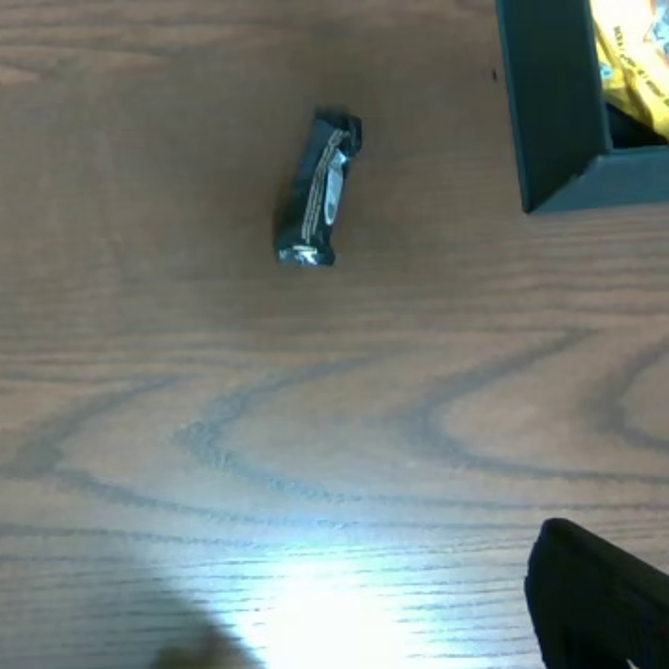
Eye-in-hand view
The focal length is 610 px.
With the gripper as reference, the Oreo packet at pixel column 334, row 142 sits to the right.
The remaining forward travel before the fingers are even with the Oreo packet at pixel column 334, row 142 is 24.8 centimeters.
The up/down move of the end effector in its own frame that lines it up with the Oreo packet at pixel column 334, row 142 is 2.6 centimeters up.
